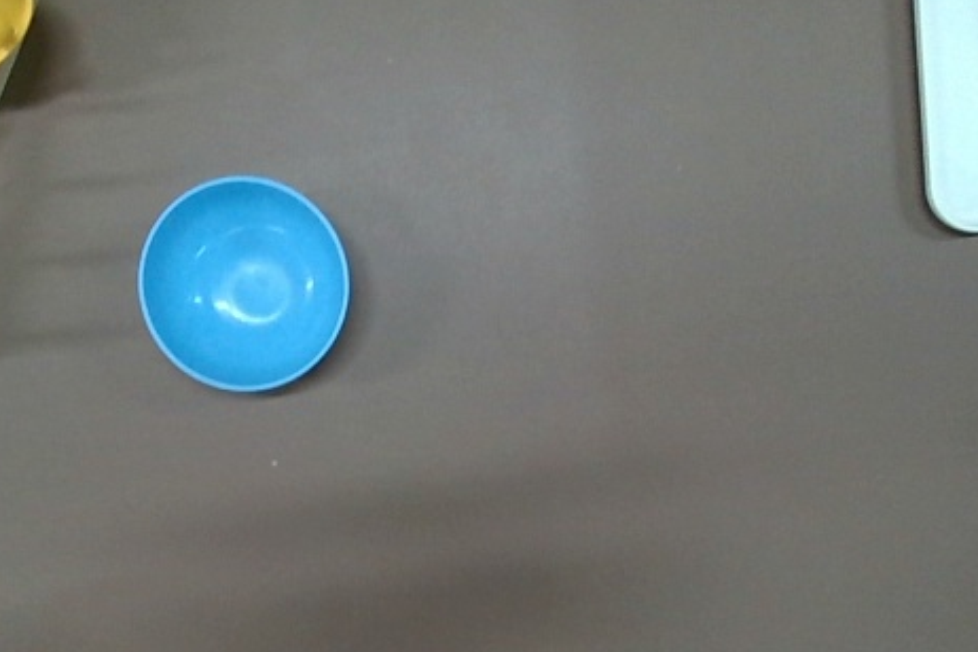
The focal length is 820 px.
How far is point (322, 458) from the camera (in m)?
0.59
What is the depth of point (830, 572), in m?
0.59
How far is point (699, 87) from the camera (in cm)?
54.5
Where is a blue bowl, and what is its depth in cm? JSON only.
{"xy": [244, 272], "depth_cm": 56.0}
